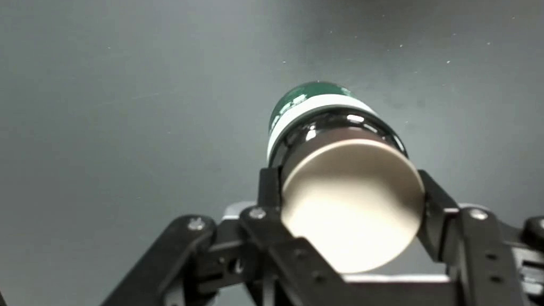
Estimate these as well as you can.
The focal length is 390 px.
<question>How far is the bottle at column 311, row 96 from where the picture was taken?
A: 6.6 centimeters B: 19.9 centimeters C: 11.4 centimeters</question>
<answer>B: 19.9 centimeters</answer>
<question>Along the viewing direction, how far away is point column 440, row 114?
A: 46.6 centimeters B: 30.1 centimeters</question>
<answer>A: 46.6 centimeters</answer>
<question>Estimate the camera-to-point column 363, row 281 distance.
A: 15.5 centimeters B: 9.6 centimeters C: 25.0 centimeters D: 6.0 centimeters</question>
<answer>B: 9.6 centimeters</answer>
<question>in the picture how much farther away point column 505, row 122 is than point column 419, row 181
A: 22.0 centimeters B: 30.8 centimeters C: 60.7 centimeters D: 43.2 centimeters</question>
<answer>B: 30.8 centimeters</answer>
